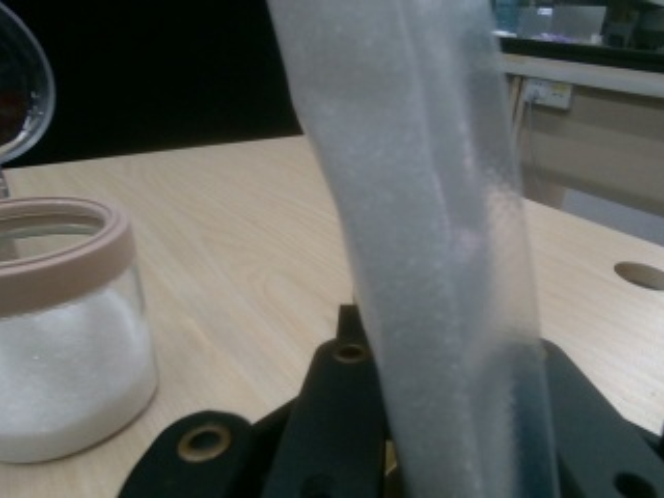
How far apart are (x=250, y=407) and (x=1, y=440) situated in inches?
3.93

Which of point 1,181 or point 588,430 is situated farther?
point 1,181

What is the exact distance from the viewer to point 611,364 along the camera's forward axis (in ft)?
0.818

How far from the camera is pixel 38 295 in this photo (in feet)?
0.551

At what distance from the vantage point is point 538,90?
3.586 ft

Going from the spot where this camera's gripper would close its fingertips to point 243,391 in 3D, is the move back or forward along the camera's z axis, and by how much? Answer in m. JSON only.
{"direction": "forward", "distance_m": 0.125}

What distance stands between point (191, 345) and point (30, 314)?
0.108m

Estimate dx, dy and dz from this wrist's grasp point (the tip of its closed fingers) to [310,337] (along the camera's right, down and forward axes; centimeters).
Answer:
(-3.1, 4.5, 16.5)

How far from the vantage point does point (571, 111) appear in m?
1.056

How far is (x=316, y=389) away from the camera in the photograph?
0.071 metres

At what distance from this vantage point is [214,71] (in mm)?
741

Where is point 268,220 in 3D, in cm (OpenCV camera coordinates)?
(-5.8, -2.6, 42.7)

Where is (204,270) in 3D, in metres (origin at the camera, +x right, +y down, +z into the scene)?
(-0.095, 0.016, 0.348)

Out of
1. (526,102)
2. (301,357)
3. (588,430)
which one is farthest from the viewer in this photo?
(526,102)

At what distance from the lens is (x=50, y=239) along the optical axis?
0.210m

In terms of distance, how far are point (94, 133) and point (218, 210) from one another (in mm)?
339

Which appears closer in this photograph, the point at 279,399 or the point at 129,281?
the point at 129,281

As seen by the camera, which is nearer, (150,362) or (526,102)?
(150,362)

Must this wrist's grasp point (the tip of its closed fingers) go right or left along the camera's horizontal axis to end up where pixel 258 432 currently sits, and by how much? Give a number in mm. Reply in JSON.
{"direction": "left", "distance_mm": 29}

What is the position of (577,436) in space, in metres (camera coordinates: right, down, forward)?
(0.033, 0.025, 0.058)

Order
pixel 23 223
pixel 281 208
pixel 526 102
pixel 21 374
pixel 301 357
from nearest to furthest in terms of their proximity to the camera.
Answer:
pixel 21 374
pixel 23 223
pixel 301 357
pixel 281 208
pixel 526 102

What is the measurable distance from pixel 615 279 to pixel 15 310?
0.374 metres

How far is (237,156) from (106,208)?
40.4cm

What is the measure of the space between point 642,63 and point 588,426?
1.127m

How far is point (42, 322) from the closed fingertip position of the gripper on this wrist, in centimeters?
14.0

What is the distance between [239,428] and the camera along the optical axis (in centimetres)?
6.5

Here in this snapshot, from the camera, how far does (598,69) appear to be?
95.9 centimetres
